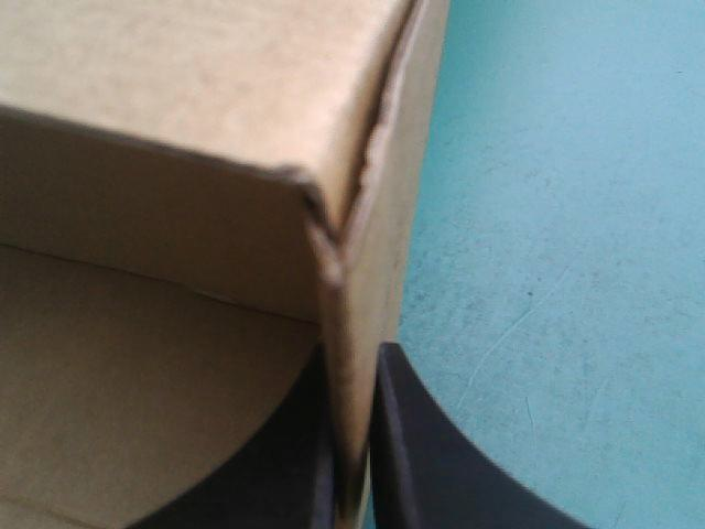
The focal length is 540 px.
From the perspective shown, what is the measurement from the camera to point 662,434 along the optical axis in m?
0.22

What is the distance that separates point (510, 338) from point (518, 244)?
0.05 meters

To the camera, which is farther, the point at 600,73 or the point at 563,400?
the point at 600,73

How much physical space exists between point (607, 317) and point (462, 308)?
6.6 centimetres

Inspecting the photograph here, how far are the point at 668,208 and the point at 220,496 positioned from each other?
0.29 meters

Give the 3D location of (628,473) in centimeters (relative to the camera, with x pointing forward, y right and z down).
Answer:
(21.7, 11.0, 9.3)

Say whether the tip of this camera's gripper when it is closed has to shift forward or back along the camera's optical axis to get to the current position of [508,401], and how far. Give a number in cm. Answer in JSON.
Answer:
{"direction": "forward", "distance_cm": 11.2}

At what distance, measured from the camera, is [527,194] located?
29.6cm

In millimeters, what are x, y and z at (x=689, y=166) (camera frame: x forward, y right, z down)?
(301, 185, -39)

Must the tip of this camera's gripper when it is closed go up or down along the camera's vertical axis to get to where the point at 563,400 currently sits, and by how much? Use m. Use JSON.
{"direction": "down", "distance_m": 0.037}

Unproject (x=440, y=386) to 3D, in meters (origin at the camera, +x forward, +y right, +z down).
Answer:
(0.239, 0.039, 0.065)

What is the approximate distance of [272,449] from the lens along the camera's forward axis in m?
0.08

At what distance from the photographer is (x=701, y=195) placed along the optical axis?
11.43 inches

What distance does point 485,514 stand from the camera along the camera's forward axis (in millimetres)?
62

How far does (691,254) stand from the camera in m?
0.27

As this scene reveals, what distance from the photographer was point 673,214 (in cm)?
28.4

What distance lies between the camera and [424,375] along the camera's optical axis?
0.24 meters

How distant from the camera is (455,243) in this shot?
0.28 meters

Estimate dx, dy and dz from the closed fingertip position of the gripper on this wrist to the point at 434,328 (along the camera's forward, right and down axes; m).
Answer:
(0.132, 0.038, 0.010)

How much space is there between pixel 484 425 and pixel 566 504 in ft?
0.13

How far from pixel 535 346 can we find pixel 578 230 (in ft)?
0.23

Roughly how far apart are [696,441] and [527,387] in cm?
6.8

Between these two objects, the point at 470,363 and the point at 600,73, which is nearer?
the point at 470,363

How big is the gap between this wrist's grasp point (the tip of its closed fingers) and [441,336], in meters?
0.14
